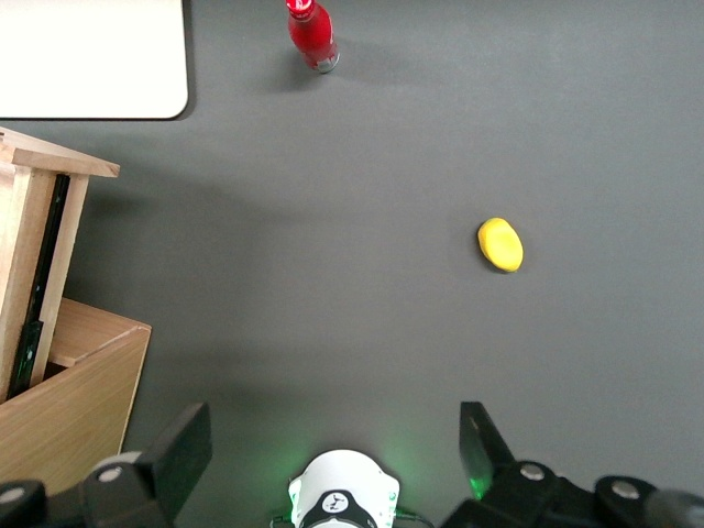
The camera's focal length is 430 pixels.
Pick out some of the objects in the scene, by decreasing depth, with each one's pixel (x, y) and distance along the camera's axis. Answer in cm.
yellow lemon: [498, 241], 61.7 cm
white rectangular board: [59, 58], 60.9 cm
red bottle: [309, 24], 46.2 cm

